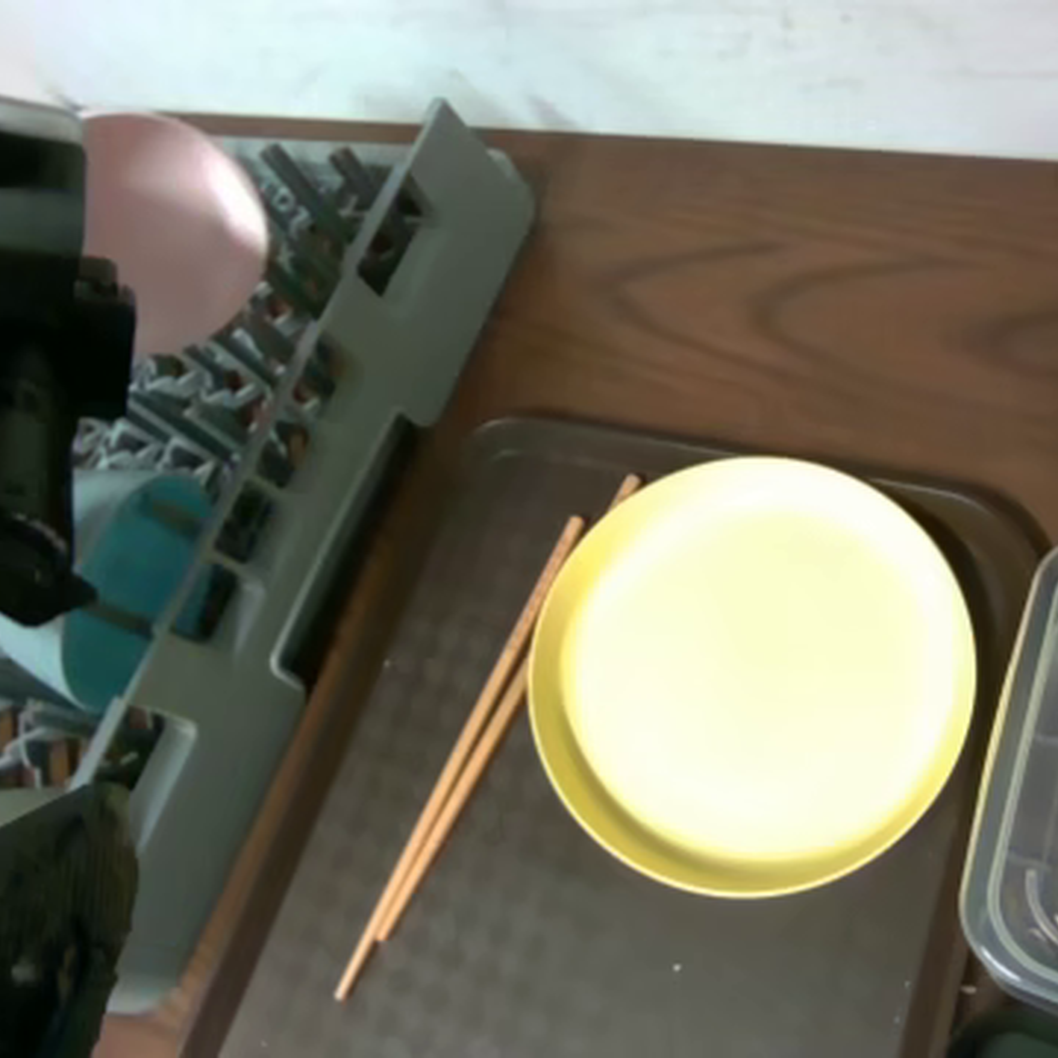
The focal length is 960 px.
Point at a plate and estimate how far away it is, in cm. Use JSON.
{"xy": [753, 680], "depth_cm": 40.7}
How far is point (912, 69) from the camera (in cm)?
44.8
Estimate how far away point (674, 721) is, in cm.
41.2
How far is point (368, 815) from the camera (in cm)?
44.3
